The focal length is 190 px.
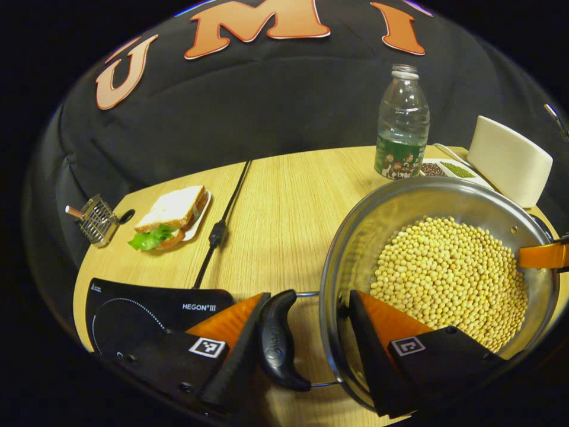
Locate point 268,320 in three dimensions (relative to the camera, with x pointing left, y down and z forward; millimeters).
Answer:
(11, 72, 96)

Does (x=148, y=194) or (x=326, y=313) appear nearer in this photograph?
(x=326, y=313)

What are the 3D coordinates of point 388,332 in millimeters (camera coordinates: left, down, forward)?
(-51, 70, 68)

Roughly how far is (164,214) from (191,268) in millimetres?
108

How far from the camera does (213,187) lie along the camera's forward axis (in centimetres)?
36.8

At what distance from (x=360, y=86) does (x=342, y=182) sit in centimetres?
25.0

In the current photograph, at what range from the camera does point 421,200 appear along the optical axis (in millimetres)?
153

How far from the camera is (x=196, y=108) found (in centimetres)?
33.8

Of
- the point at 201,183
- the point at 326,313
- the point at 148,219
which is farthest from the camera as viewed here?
the point at 201,183

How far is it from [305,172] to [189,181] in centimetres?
28.2

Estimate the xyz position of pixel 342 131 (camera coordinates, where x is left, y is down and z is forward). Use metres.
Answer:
(-0.129, -0.218, 0.388)

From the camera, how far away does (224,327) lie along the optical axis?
87 millimetres

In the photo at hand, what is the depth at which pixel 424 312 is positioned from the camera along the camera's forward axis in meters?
0.107

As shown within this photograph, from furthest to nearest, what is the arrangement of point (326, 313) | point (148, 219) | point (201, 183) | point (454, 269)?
point (201, 183) > point (148, 219) > point (454, 269) > point (326, 313)

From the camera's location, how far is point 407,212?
0.162 m

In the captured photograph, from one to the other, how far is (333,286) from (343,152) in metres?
0.379

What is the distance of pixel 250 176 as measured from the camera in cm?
37.7

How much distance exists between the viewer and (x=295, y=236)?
0.769ft

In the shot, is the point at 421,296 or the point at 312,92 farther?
the point at 312,92

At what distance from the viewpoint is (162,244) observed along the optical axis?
0.232 metres

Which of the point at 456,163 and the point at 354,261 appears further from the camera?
the point at 456,163

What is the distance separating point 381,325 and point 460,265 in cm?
13.6

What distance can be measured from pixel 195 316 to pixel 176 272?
0.410 feet
